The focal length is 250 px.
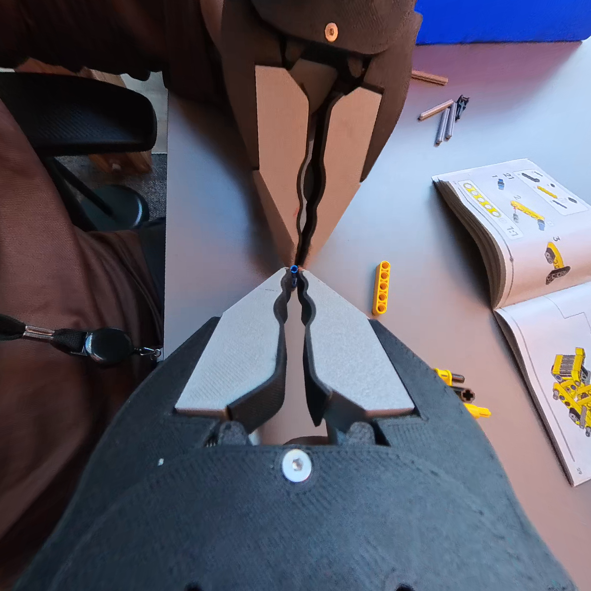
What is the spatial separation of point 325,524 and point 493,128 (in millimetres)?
326

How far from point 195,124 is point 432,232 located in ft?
0.69

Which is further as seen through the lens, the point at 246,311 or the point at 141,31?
the point at 141,31

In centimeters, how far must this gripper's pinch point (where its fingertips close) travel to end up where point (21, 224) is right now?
20.3

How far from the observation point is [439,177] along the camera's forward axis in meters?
0.21

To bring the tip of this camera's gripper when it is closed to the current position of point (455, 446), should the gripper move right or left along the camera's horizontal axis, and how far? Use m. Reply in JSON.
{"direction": "right", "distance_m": 0.037}

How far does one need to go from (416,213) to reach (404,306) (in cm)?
8.0

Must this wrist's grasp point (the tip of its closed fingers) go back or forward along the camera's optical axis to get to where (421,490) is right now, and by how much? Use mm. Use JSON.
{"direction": "back", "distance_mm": 106}

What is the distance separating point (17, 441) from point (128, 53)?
0.992 ft

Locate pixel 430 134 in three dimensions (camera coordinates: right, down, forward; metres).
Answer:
(0.122, -0.144, 0.223)

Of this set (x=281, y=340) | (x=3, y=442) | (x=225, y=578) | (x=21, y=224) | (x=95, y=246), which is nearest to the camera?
(x=225, y=578)

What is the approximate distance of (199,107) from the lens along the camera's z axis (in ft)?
0.68

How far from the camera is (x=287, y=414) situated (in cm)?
15.7

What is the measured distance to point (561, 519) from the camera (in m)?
0.16

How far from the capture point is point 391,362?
0.08 meters

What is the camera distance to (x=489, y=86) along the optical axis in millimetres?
244

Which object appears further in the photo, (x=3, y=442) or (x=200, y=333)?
(x=3, y=442)

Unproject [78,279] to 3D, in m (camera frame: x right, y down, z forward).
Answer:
(-0.179, -0.013, 0.204)

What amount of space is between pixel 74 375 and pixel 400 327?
252 millimetres

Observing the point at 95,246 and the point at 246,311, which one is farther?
the point at 95,246

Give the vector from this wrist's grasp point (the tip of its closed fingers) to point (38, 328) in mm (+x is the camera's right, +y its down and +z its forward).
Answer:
(-169, 36, 11)

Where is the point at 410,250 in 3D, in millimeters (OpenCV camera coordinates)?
(89, -35, 193)

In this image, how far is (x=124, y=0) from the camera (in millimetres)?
171

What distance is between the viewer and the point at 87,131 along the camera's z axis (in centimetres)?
24.9

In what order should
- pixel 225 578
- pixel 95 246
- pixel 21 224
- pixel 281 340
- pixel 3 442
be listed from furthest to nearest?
pixel 95 246, pixel 21 224, pixel 3 442, pixel 281 340, pixel 225 578

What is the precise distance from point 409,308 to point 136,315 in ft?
0.85

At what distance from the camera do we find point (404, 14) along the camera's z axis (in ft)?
0.36
